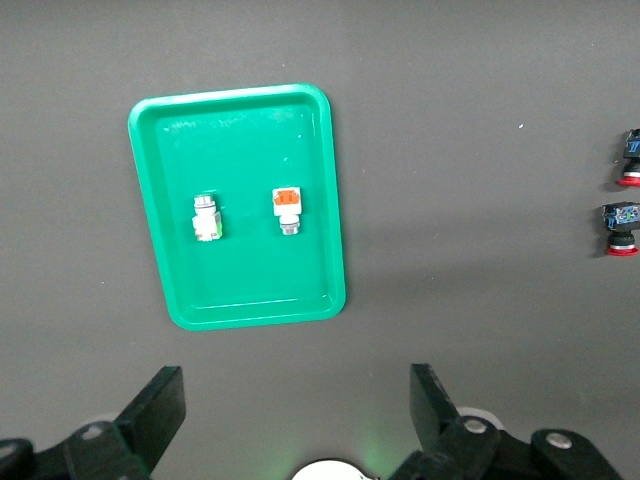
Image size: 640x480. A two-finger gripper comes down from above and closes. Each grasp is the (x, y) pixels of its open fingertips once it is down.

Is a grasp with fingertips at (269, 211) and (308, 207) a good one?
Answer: Yes

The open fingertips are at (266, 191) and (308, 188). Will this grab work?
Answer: Yes

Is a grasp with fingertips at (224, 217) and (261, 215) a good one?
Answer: No

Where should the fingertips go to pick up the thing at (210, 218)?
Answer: [[190, 215], [228, 214]]

